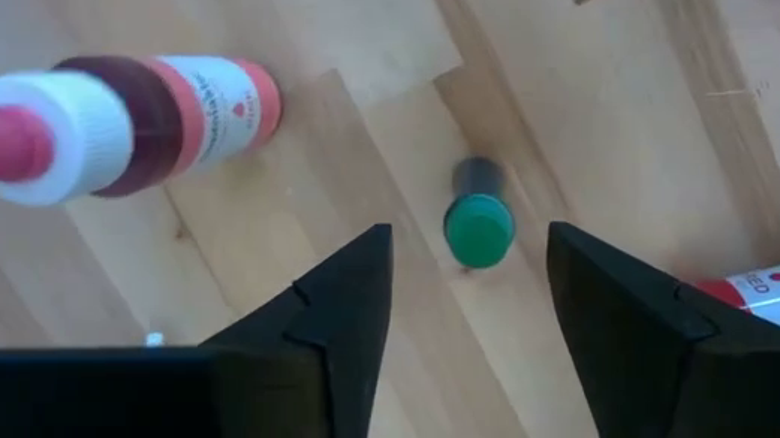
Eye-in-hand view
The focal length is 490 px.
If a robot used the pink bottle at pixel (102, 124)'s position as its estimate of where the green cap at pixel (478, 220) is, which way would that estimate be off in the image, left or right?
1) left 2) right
1)
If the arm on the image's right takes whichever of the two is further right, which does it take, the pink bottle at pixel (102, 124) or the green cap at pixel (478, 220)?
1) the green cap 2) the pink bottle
1)
